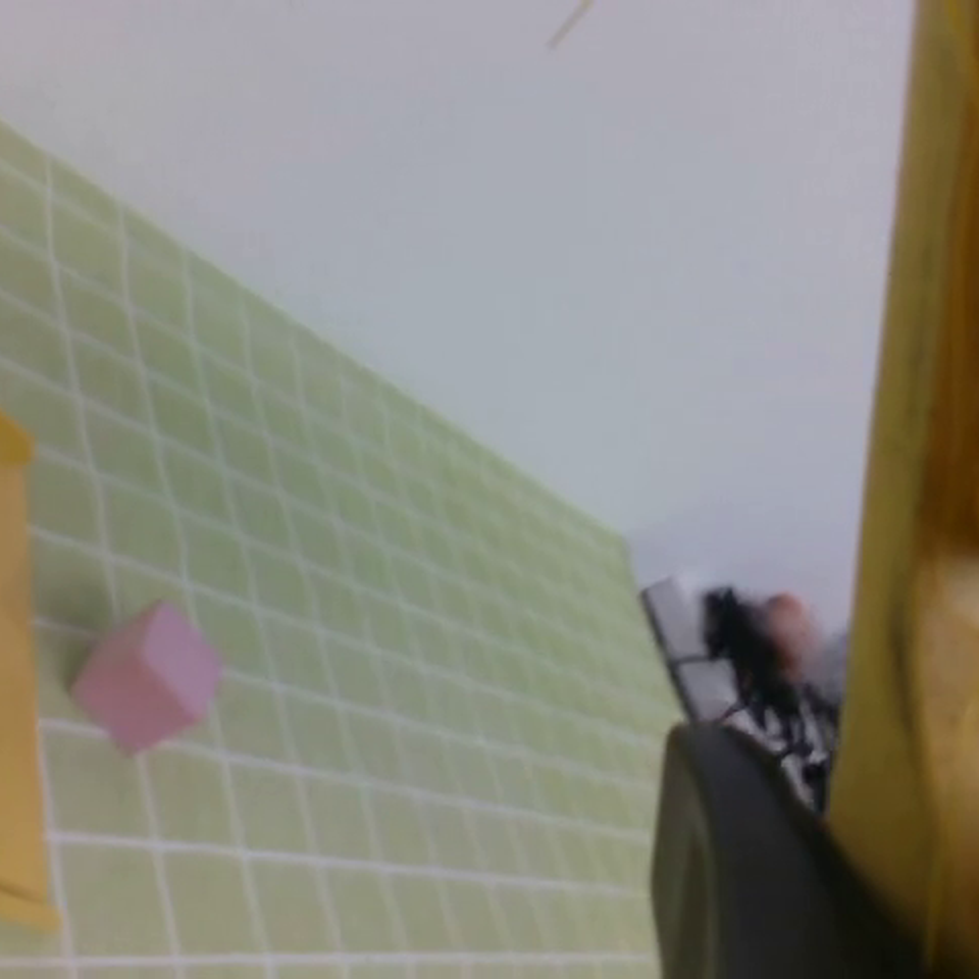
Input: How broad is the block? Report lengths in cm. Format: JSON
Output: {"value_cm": 4.9}
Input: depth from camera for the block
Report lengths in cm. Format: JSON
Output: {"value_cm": 42.8}
